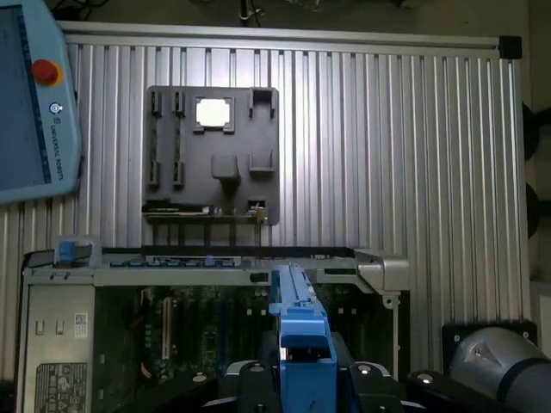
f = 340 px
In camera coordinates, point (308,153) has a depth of 21.4 inches.
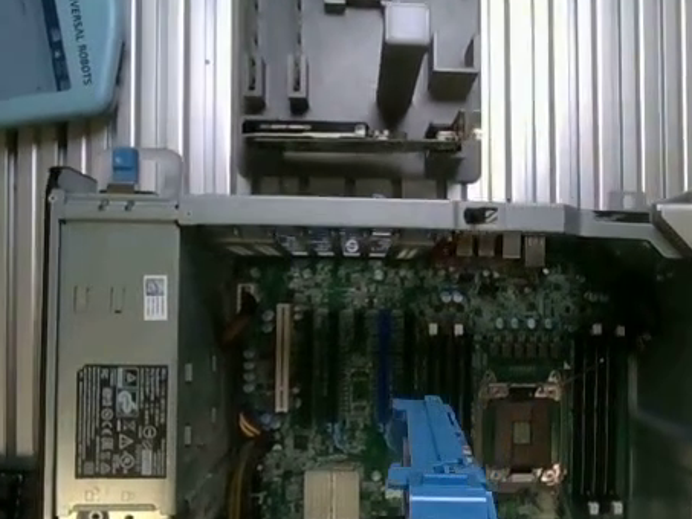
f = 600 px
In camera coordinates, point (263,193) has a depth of 20.4 inches.
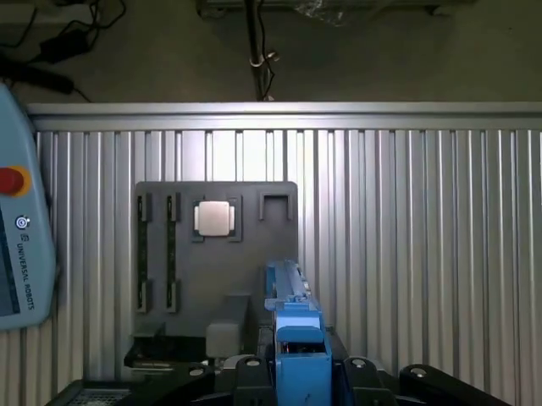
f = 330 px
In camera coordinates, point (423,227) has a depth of 17.0 inches.
